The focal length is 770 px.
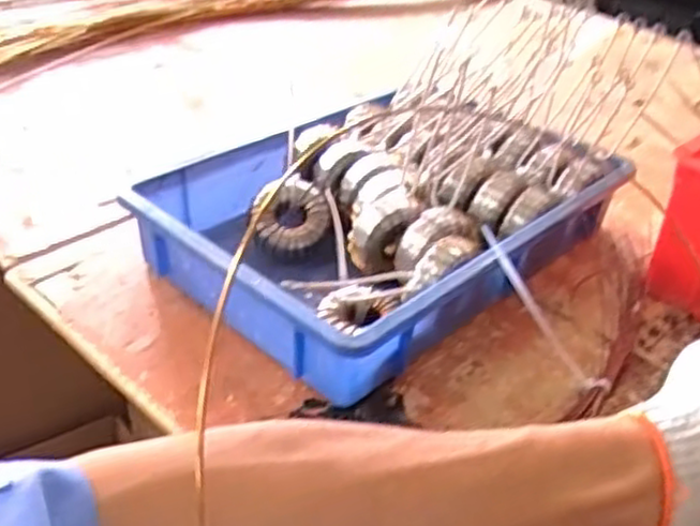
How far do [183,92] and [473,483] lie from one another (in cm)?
87.3

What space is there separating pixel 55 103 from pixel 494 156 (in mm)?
583

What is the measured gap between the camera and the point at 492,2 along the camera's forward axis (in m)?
1.51

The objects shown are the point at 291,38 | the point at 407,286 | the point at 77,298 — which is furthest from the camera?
the point at 291,38

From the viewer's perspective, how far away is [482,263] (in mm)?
616

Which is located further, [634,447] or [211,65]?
[211,65]

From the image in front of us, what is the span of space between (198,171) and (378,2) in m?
0.83

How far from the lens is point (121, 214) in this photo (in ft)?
2.57

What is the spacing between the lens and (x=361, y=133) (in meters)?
0.80

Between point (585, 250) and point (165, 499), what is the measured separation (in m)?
0.59

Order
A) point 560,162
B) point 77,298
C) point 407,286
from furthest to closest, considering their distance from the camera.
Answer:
point 560,162, point 77,298, point 407,286

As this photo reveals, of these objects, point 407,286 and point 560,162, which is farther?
point 560,162

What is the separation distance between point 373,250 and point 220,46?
0.66m

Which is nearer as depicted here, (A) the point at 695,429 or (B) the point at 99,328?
(A) the point at 695,429

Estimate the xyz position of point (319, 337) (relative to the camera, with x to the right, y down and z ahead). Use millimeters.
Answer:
(-21, 52, 541)

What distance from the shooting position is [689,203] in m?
0.66

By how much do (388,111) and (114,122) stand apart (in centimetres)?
39.6

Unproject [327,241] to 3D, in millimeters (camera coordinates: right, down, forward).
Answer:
(-21, -20, 717)

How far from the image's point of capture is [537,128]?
78.2cm

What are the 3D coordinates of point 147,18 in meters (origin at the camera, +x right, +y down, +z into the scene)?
(-0.314, -0.379, 1.195)

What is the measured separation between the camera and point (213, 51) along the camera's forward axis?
3.923 feet

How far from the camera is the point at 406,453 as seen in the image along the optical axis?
0.33 m

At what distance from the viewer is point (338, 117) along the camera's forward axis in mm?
822
